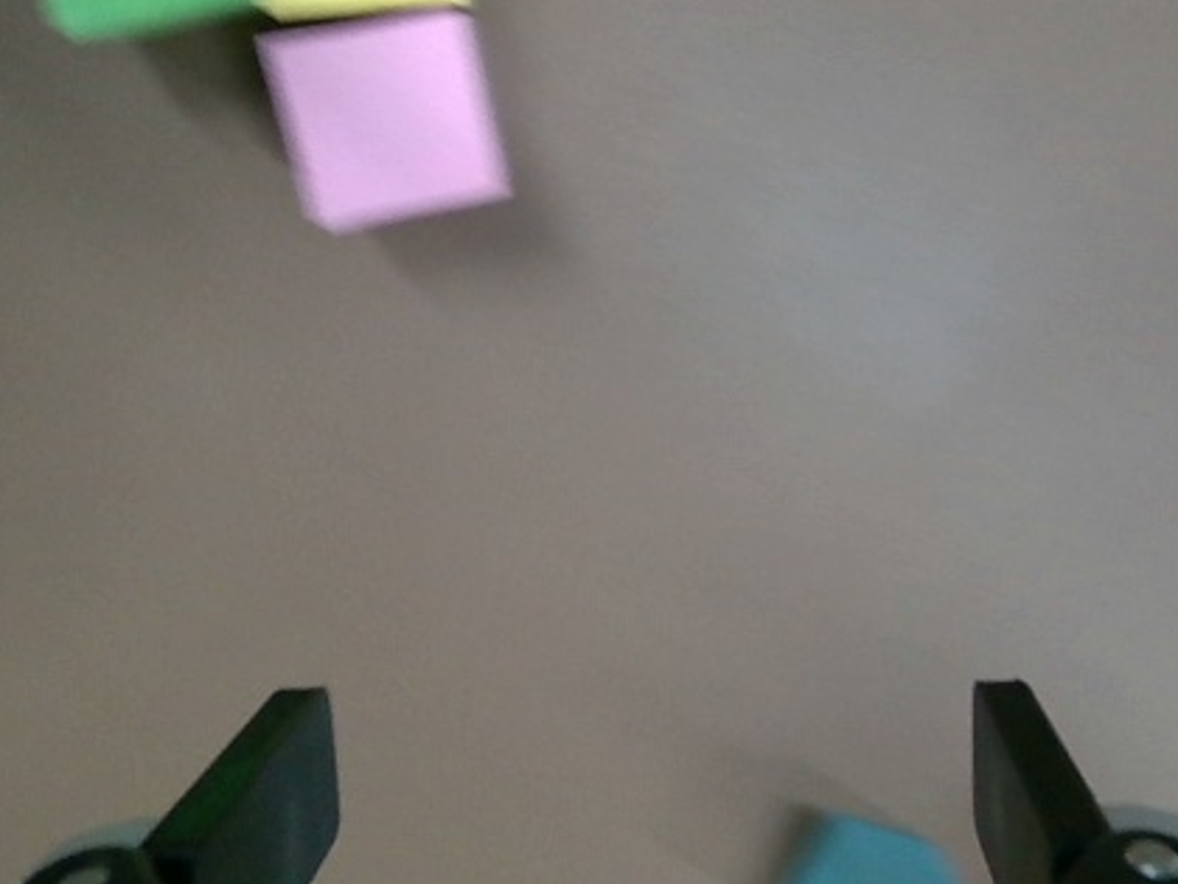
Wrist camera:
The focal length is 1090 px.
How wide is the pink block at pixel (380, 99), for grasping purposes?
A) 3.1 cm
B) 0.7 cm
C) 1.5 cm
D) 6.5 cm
D

